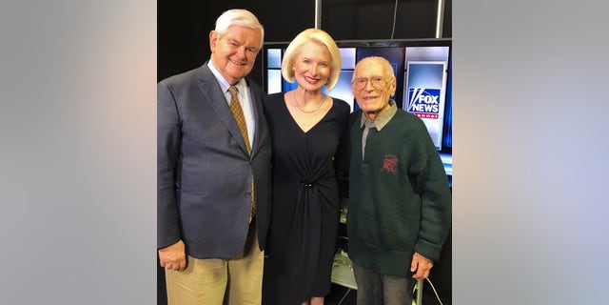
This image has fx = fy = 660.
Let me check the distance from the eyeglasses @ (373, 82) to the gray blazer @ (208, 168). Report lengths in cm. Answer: 66.7 cm
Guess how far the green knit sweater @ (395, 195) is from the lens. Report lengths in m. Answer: 2.403 m
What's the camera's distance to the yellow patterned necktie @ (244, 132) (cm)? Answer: 237.3 cm
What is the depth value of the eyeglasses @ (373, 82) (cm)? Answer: 236.5 cm
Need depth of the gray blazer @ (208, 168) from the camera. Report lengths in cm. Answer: 236.7 cm
